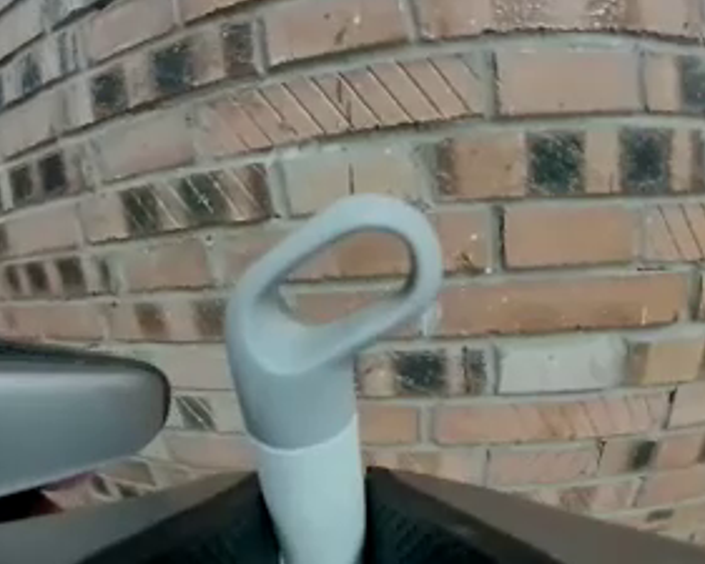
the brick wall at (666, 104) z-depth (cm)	24.0
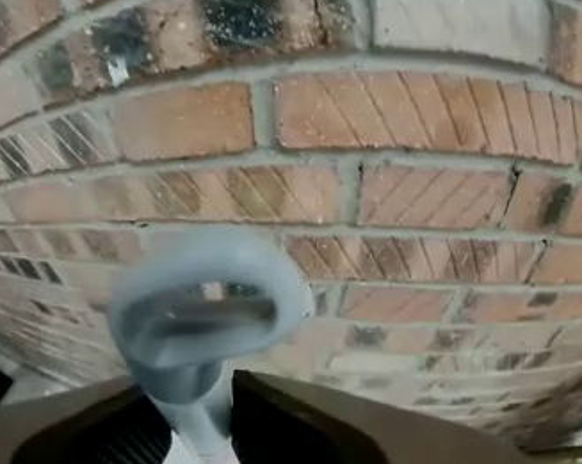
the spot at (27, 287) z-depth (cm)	32.7
